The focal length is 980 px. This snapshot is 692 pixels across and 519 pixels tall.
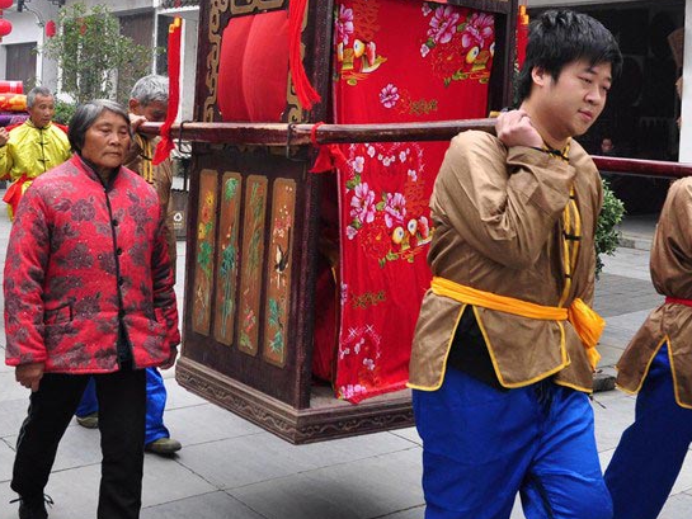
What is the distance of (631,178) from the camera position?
13.4 metres

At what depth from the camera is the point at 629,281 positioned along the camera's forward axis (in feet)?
31.0

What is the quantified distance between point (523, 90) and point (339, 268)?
1206mm

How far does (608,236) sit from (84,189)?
4106 millimetres

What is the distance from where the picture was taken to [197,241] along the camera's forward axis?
395 cm

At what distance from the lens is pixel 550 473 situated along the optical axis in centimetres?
242

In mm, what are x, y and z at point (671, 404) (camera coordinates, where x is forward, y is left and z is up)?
(3063, -981, -436)

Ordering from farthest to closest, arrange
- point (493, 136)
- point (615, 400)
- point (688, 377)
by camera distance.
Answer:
point (615, 400) → point (688, 377) → point (493, 136)

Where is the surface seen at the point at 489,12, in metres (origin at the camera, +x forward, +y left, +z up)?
(3.74, -0.55, 0.94)

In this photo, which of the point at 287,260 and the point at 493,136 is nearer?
the point at 493,136

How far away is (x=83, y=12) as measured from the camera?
16.3 m

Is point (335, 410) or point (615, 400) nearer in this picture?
point (335, 410)

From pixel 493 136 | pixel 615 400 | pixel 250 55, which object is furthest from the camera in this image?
pixel 615 400

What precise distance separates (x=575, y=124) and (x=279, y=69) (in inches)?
53.0

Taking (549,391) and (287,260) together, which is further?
(287,260)

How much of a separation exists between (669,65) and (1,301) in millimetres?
10691

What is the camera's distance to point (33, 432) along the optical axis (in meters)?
3.33

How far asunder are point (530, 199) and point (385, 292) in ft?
4.59

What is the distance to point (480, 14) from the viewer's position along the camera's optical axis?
3.78 meters

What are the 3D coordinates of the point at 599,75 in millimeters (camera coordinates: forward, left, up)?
(2412, -618, 449)

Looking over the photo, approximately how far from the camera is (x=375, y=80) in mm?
3563

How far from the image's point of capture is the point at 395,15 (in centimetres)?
355

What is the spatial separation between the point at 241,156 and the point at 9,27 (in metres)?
17.8
